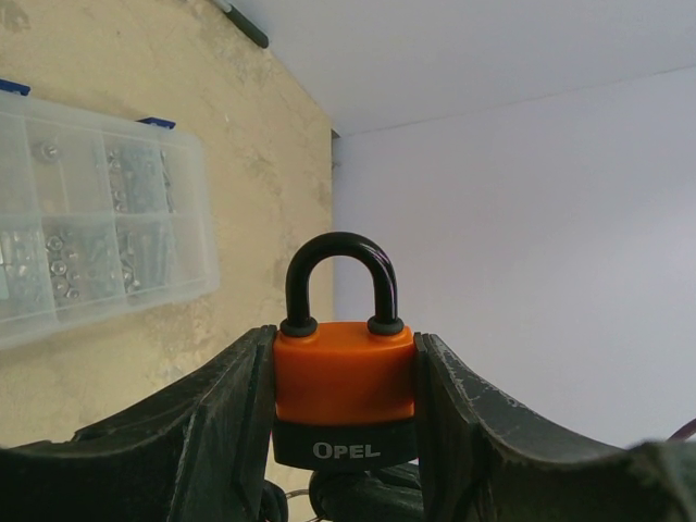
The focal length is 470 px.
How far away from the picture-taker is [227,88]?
20.98 inches

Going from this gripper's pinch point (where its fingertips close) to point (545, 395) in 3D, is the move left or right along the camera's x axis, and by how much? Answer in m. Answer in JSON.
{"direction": "right", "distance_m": 0.282}

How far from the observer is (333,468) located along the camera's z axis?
12.8 centimetres

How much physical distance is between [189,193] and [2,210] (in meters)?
0.151

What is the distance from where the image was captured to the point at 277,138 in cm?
63.1

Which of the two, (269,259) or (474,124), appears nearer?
(269,259)

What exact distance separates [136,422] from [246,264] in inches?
18.21

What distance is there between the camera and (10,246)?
10.15 inches

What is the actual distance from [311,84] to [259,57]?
128 mm

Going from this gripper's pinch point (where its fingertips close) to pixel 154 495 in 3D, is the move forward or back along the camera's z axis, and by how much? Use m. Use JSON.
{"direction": "back", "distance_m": 0.088}

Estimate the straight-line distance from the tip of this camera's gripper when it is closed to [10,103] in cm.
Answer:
24.2

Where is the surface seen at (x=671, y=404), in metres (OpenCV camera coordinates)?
(0.425, 0.188, 0.585)

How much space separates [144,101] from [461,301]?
51.3 centimetres

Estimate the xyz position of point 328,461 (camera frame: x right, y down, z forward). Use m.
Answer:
(-0.005, 0.055, 0.128)

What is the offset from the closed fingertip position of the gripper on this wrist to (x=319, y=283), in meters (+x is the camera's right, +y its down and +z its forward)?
(-0.042, 0.008, 0.559)

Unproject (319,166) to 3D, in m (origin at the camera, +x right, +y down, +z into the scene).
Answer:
(-0.045, -0.149, 0.746)

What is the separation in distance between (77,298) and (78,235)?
39mm

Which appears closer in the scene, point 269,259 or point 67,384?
point 67,384

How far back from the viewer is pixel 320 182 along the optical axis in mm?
747

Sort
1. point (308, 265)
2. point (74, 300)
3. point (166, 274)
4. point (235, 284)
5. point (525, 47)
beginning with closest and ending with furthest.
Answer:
point (308, 265), point (74, 300), point (166, 274), point (235, 284), point (525, 47)

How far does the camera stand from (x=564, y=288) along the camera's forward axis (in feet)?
2.191

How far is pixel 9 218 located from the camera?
258mm

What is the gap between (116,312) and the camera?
0.318 meters

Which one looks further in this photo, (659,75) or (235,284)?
(659,75)

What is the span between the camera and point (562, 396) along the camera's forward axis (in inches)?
25.12

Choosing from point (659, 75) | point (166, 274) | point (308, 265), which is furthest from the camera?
point (659, 75)

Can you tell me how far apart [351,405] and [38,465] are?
0.302 ft
